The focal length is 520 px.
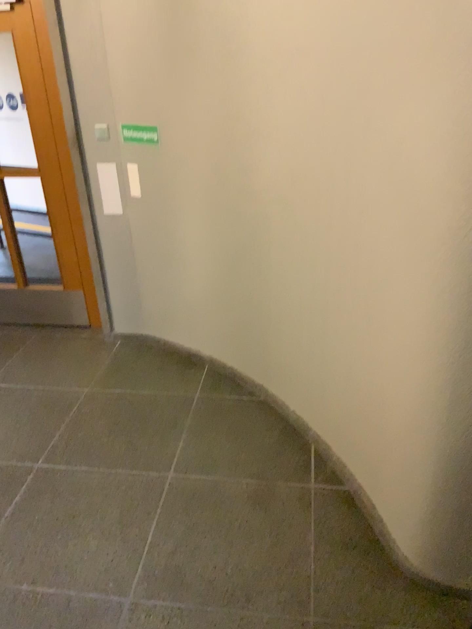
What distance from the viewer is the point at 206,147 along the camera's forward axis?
9.48ft

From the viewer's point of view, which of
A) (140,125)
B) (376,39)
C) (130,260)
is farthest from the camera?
(130,260)

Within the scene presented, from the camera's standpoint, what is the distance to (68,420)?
3.12 m

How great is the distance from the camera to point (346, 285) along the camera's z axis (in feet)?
7.37

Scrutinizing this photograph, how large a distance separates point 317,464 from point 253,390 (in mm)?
717

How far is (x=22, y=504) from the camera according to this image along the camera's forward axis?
2.56 m

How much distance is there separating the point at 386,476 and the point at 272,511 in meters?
0.60

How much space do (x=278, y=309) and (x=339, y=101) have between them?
1159 mm

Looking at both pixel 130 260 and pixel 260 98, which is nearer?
pixel 260 98

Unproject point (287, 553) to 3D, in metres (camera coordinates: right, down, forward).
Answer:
(0.23, 1.06, 2.26)

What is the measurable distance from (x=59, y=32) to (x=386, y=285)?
2549 mm

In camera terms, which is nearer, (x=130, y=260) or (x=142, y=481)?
(x=142, y=481)

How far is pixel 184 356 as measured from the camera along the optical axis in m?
3.70

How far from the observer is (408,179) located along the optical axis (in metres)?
1.71

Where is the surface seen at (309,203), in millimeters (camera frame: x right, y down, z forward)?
(340, -472, 2371)

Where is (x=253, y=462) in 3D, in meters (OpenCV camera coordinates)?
(0.10, 0.82, 2.75)

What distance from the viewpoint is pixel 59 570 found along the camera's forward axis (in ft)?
7.29

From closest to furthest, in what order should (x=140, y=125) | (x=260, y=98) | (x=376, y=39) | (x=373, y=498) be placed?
(x=376, y=39), (x=373, y=498), (x=260, y=98), (x=140, y=125)

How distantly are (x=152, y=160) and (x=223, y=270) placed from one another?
816 millimetres

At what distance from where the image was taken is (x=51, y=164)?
11.8 ft

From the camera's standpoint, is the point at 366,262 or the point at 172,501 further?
the point at 172,501

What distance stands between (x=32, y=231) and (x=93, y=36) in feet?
4.91

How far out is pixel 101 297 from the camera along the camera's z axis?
12.5 ft
